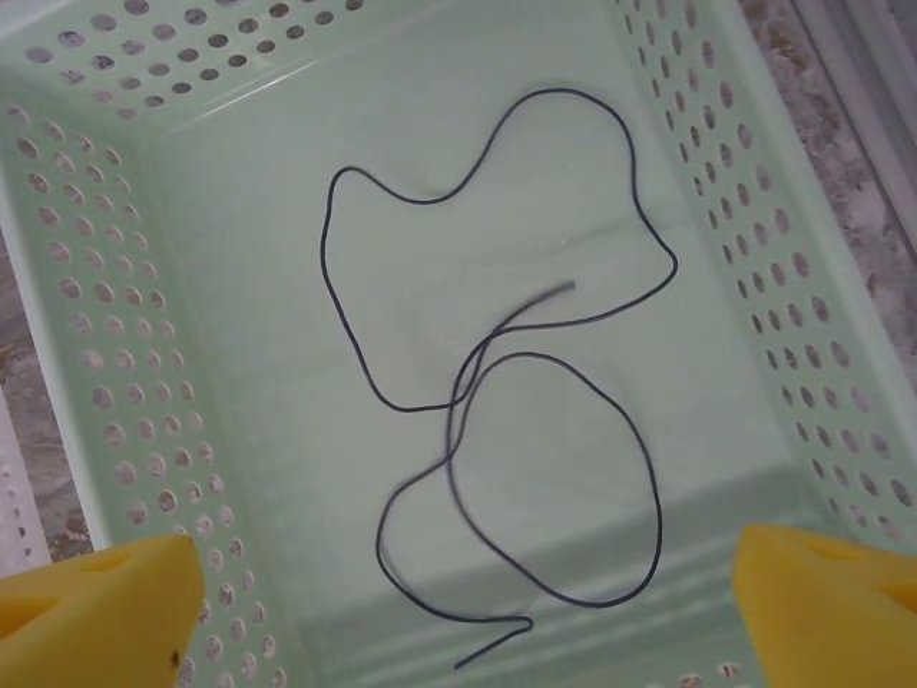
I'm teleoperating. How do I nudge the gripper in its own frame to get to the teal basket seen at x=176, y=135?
0.14 m left, 0.05 m up, 0.22 m forward
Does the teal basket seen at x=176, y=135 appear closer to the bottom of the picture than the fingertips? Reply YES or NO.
NO
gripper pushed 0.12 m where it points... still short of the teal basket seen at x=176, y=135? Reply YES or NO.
YES
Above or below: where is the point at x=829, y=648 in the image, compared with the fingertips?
below
